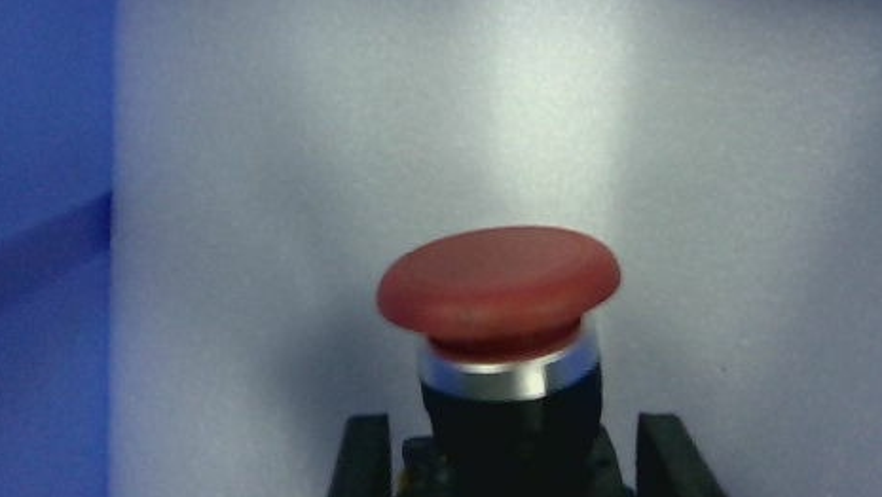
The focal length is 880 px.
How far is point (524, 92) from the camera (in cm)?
16.8
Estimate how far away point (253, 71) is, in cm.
16.8
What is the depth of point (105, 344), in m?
0.17
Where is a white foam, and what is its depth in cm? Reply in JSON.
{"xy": [791, 145], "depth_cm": 16.8}
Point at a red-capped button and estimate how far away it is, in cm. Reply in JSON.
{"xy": [492, 293], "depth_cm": 13.2}
